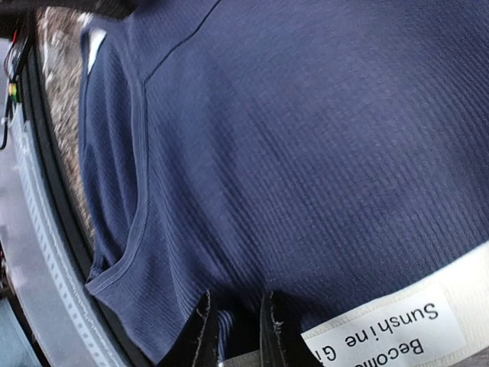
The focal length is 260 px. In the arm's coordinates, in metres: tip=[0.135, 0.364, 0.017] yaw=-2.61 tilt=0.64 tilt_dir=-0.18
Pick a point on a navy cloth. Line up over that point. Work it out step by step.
Navy cloth: at (291, 148)
Going straight down, the gripper lands at: (238, 316)
Error right in the image ≈ 0.020 m
Error up in the image ≈ 0.064 m
Image right, in the arm's axes = (cos(yaw), sin(yaw)) = (cos(-2.61), sin(-2.61)) = (-0.862, -0.507)
Image up, in the arm's axes = (-sin(yaw), cos(yaw)) = (0.507, -0.862)
Move = error right × image right + error up × image up = 0.020 × (-0.862, -0.507) + 0.064 × (0.507, -0.862) = (0.015, -0.065) m
Target = tip + move = (0.135, 0.364) + (0.015, -0.065) = (0.150, 0.299) m
Length of the move = √(0.015² + (-0.065)²) = 0.067 m
Lined up before the move (within 0.02 m)? 0.067 ≥ 0.02, so no
